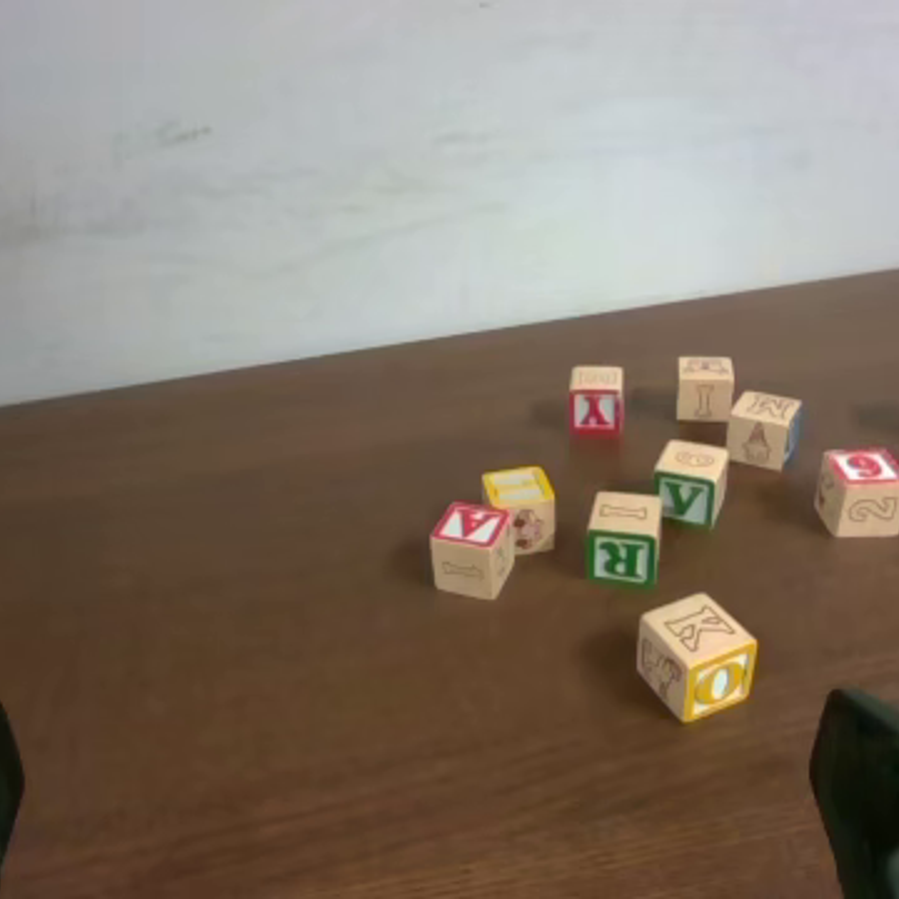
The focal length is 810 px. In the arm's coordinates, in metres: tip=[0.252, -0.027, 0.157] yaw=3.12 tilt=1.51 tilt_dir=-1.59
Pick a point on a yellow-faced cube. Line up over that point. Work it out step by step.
Yellow-faced cube: pixel (695, 655)
Spot straight below the gripper: below the picture
Offset right in the picture ≈ 0.087 m
Offset up in the picture ≈ 0.149 m
Picture right, in the arm's axes = (cos(yaw), sin(yaw)) = (cos(3.12), sin(3.12)) = (-1.000, 0.022)
Picture up, in the arm's axes = (-sin(yaw), cos(yaw)) = (-0.022, -1.000)
Move = offset right × picture right + offset up × picture up = 0.087 × (-1.000, 0.022) + 0.149 × (-0.022, -1.000) = (-0.090, -0.147) m
New position = tip + move = (0.252, -0.027) + (-0.090, -0.147) = (0.162, -0.174) m
Length of the move = √((-0.090)² + (-0.147)²) = 0.172 m
Lined up before the move (within 0.02 m)? 0.172 ≥ 0.02, so no
